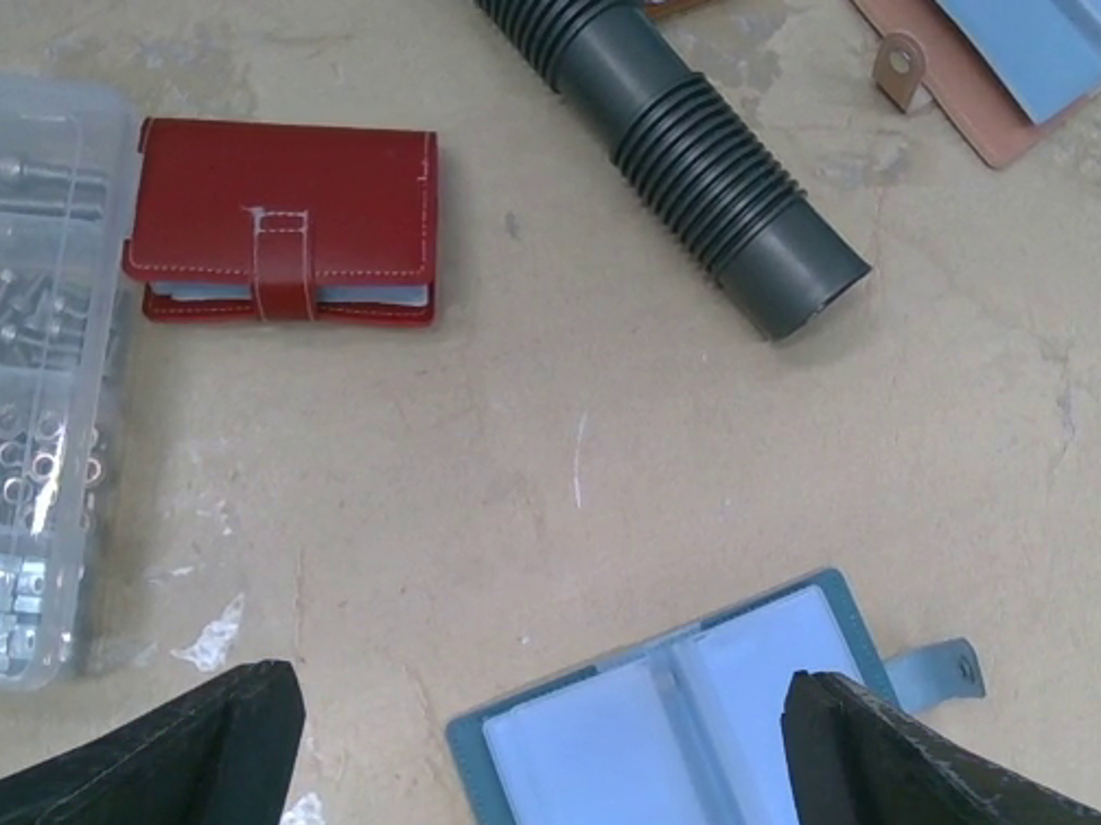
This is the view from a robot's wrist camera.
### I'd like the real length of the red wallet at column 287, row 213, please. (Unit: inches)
approx. 4.0 inches

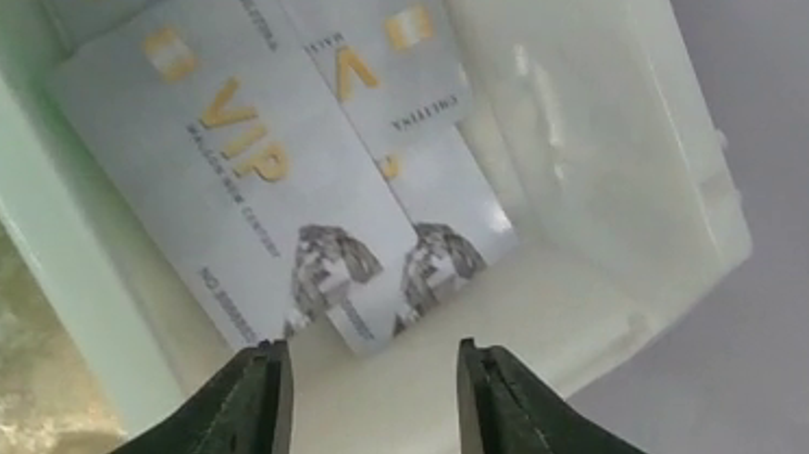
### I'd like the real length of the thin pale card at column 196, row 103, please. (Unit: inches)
approx. 3.5 inches

